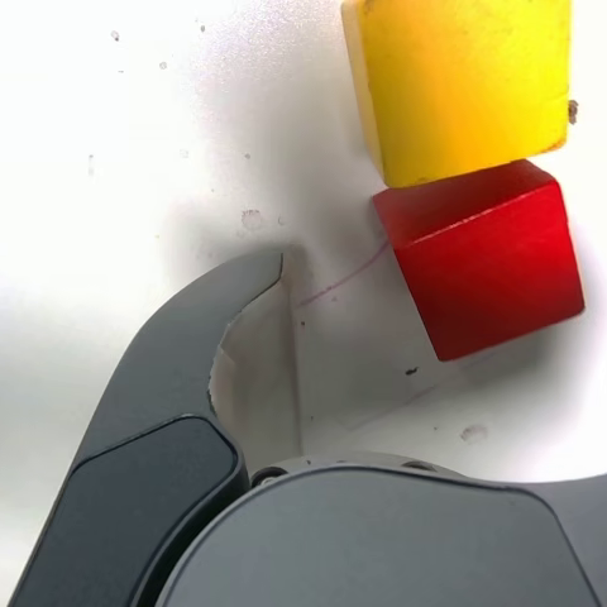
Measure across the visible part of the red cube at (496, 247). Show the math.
Physical size ≈ 4.0 cm
Opposite edges: (405, 280), (566, 223)
Size in pixels = √((566 − 405)² + (280 − 223)²) = 171 px
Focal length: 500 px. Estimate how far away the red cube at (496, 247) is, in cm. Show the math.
Depth = focal length × physical size ÷ size in pixels = 500 × 4.0 ÷ 171 = 11.7 cm
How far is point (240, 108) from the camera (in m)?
0.142
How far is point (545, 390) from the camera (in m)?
0.194
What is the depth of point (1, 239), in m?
0.164
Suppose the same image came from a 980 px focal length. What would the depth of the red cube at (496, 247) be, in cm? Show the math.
Depth = focal length × physical size ÷ size in pixels = 980 × 4.0 ÷ 171 = 22.9 cm
